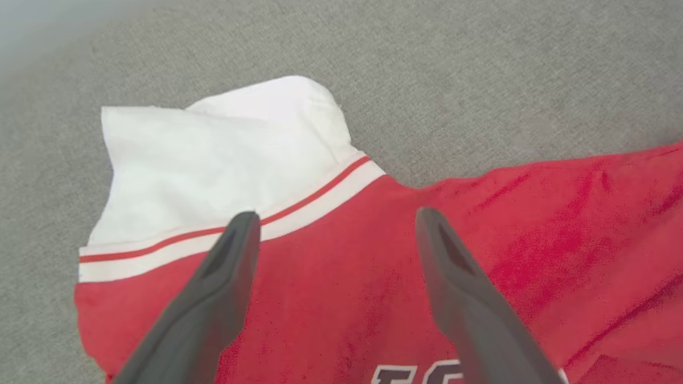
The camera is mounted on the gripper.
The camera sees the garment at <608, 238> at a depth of 0.20m.
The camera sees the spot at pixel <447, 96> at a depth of 0.25m.
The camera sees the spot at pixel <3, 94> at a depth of 0.28m.
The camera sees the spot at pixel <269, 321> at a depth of 0.19m.
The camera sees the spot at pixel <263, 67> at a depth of 0.26m.
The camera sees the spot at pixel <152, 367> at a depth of 0.06m.
